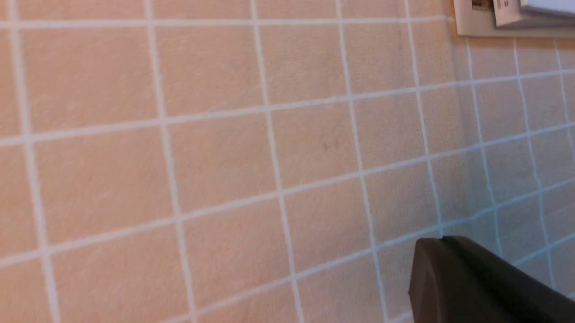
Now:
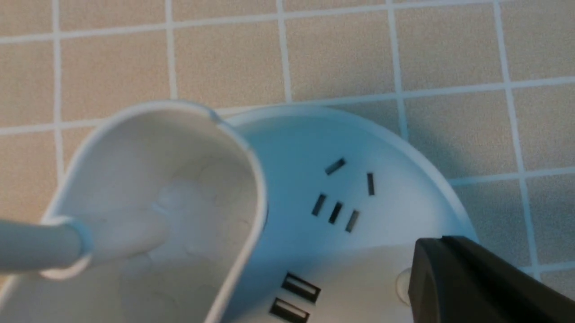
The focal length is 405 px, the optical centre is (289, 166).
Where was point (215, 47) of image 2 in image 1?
out of view
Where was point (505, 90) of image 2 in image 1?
out of view
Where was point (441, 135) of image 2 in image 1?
out of view
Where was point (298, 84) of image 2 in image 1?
out of view
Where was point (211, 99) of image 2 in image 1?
out of view
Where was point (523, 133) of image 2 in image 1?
out of view
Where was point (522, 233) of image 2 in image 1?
out of view
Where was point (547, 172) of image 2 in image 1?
out of view
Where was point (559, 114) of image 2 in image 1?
out of view
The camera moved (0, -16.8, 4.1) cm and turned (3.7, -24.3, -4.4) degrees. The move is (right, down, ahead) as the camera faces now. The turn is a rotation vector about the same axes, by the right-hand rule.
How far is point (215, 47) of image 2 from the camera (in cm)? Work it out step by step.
Match in image 1: out of view, so can't triangulate
Estimated depth: about 17.7 cm
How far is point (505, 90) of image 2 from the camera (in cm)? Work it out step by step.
Match in image 1: out of view, so can't triangulate
Estimated depth: about 17.9 cm
